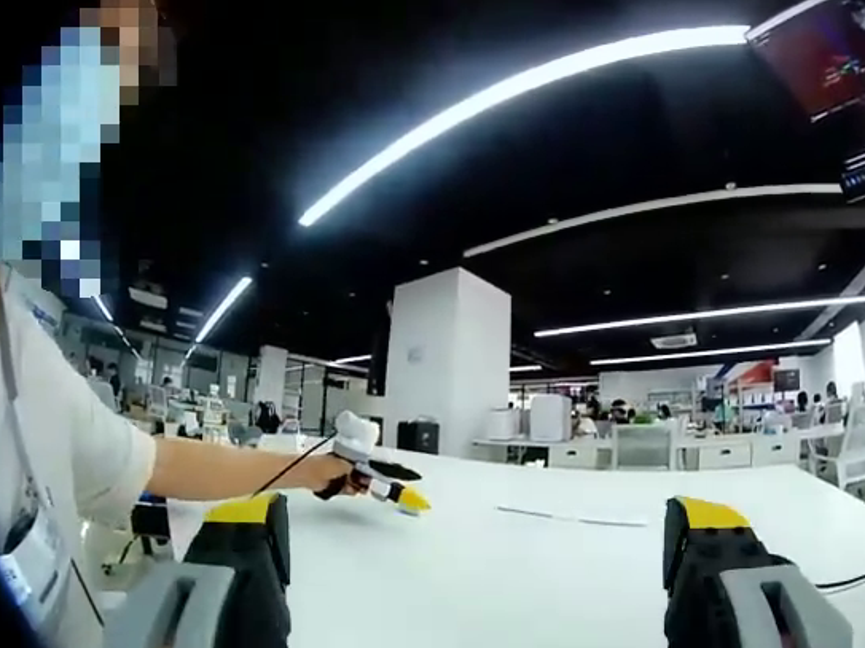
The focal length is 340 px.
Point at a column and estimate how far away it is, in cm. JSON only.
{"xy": [448, 357], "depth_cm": 345.0}
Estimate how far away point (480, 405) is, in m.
3.611
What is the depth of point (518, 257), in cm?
366.5
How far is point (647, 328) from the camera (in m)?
4.955
